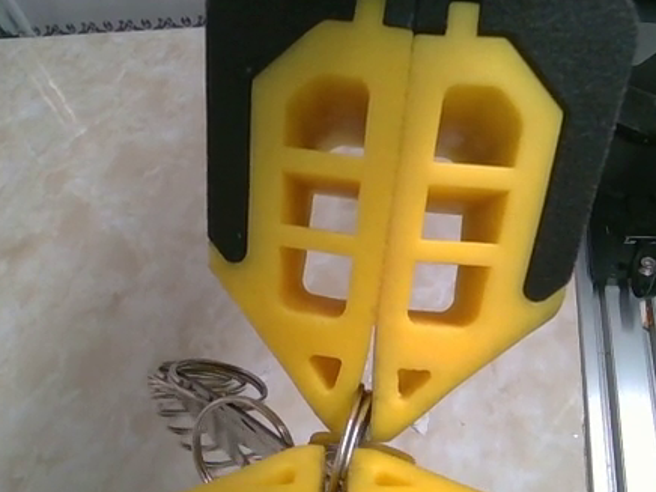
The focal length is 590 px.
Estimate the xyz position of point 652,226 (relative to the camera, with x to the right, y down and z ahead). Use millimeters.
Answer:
(232, -14, 420)

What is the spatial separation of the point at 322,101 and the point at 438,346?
1.60 inches

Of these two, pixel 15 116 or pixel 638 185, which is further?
pixel 15 116

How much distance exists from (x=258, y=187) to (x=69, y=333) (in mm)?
445

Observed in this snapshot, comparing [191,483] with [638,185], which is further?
[638,185]

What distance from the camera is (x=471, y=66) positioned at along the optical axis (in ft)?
0.25

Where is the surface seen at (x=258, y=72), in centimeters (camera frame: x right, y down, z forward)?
(-0.9, -2.3, 7.9)

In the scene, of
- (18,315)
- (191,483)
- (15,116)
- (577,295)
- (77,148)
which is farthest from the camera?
(15,116)

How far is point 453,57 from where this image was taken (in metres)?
0.07

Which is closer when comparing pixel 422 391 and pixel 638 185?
pixel 422 391

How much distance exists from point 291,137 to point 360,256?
0.02m

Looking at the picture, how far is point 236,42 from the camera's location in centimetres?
7.8

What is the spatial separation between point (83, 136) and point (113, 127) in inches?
1.32

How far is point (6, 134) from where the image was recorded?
25.84 inches

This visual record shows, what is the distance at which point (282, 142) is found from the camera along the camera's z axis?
0.08 metres

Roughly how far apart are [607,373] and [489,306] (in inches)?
13.50

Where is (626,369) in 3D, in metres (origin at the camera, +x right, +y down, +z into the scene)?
(0.194, 0.080, 0.379)

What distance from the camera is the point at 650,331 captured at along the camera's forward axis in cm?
39.4

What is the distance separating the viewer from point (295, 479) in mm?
79

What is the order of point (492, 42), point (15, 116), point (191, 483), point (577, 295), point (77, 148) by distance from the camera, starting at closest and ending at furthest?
point (492, 42) → point (191, 483) → point (577, 295) → point (77, 148) → point (15, 116)

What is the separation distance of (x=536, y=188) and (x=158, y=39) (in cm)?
72.2

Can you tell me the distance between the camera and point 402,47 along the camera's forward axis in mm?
75

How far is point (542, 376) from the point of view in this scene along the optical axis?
0.39 m
